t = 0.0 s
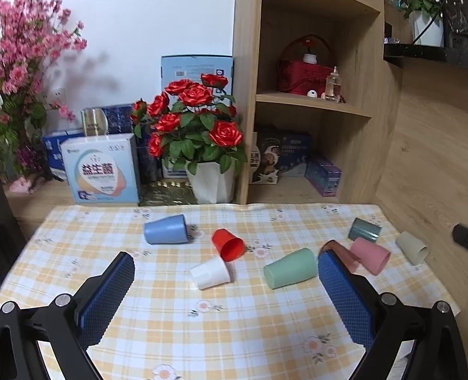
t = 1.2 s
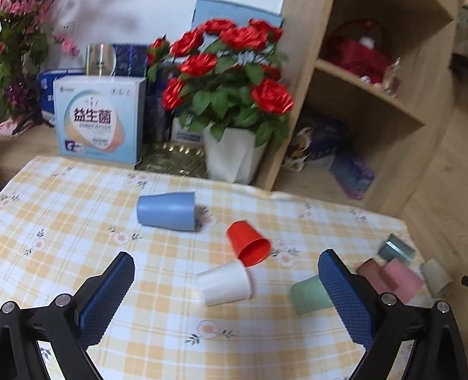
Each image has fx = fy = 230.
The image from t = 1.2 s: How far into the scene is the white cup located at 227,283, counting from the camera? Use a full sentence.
The distance between the camera and the white cup located at 227,283 comes out to 11.6 inches.
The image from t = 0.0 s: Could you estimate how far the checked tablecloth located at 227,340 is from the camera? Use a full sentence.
The checked tablecloth located at 227,340 sits 13.5 inches from the camera.
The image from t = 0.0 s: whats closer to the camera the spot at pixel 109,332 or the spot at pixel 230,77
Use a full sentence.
Weighing the spot at pixel 109,332 against the spot at pixel 230,77 for camera distance, the nearer is the spot at pixel 109,332.
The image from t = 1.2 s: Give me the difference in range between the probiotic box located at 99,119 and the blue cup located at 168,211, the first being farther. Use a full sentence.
The probiotic box located at 99,119 is more remote from the camera than the blue cup located at 168,211 by 5.2 inches.
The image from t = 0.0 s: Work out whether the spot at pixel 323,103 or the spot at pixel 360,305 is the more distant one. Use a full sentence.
Of the spot at pixel 323,103 and the spot at pixel 360,305, the more remote from the camera is the spot at pixel 323,103.
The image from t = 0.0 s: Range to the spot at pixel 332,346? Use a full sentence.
Seen from the camera, the spot at pixel 332,346 lies at a depth of 12.9 inches.
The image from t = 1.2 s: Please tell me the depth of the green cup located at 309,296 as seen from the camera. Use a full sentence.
The green cup located at 309,296 has a depth from the camera of 12.0 inches.
